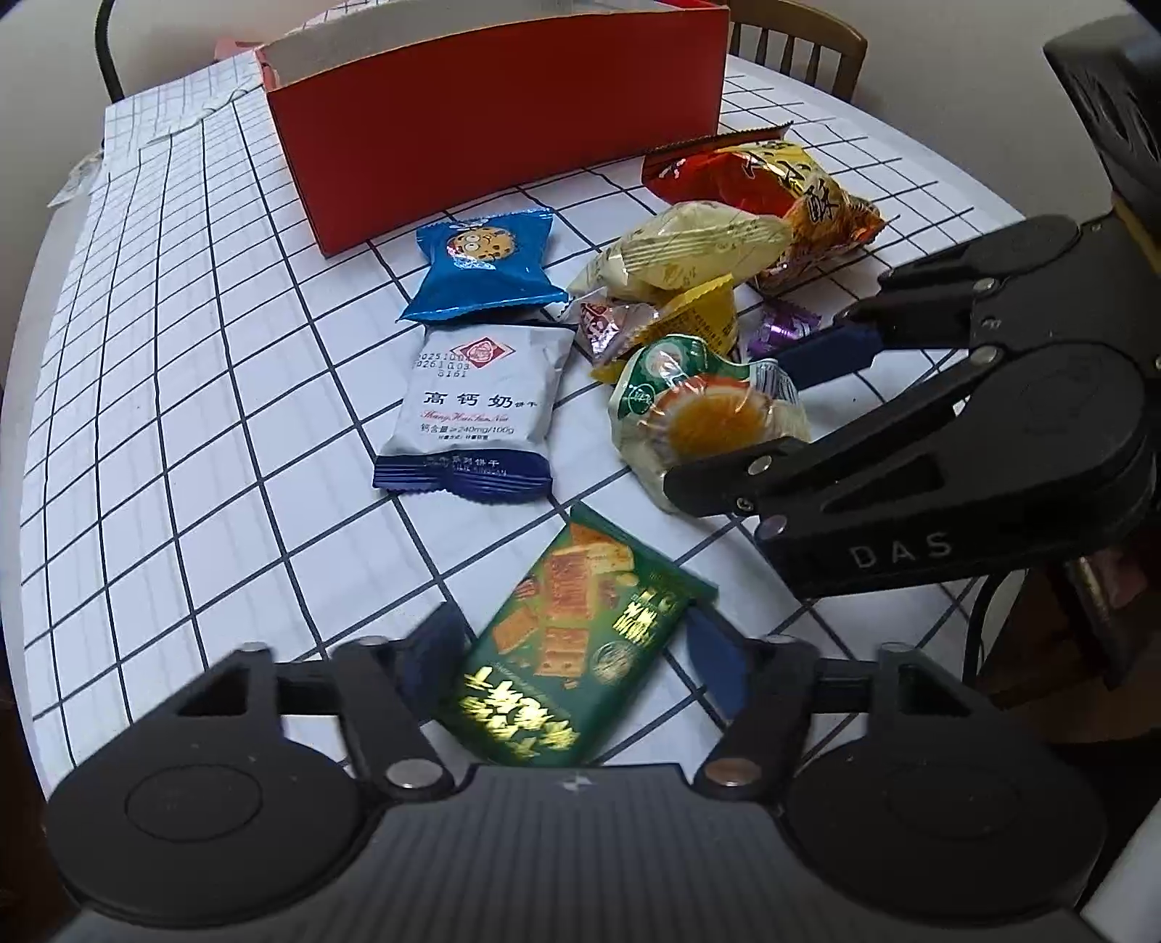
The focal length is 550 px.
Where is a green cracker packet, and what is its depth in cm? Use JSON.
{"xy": [574, 646], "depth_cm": 14.9}
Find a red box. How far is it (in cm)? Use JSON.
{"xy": [501, 124], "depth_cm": 25.1}
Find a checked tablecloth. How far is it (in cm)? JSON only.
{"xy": [182, 407], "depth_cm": 21.6}
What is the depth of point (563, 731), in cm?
13.7
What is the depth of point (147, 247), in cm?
30.7
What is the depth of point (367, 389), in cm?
21.6
